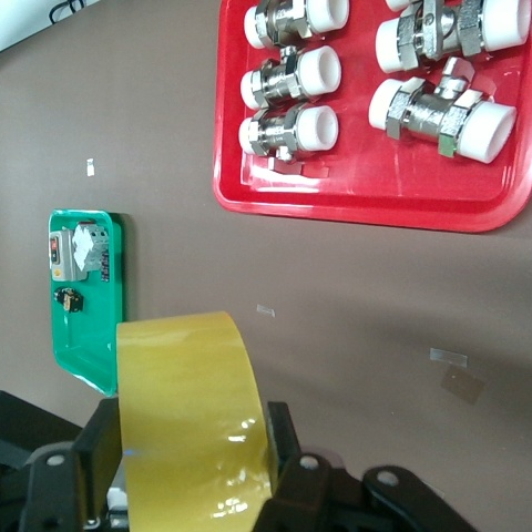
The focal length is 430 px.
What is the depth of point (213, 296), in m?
0.590
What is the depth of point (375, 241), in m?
0.415
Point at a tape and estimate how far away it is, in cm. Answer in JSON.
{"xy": [188, 410], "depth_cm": 14.2}
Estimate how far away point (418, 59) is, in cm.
33.1
